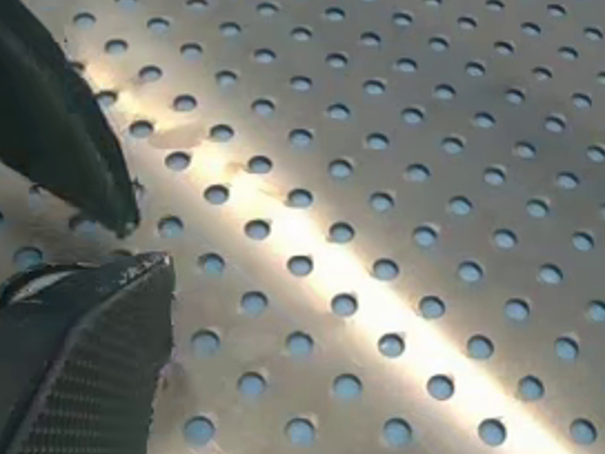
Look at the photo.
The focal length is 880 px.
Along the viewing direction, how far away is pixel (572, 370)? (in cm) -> Roughly 22.7 centimeters.
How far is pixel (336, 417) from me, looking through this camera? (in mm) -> Looks like 214 millimeters.
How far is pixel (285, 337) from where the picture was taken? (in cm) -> It's about 22.6 centimeters away.
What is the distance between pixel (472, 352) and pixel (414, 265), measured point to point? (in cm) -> Roughly 2.9 centimeters in a straight line.
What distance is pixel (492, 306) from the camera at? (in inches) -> It's about 9.3 inches away.
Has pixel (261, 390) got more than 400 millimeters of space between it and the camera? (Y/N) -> N.
